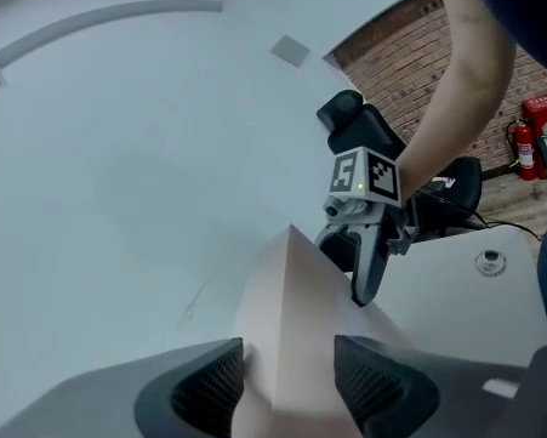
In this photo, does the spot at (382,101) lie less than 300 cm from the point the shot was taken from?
Yes.
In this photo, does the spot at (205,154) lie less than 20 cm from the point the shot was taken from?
No.
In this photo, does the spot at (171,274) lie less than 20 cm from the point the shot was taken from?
No.
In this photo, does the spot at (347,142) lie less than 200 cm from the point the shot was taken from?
Yes.
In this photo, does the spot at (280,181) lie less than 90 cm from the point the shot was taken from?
Yes.
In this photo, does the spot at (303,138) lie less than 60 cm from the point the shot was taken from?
No.
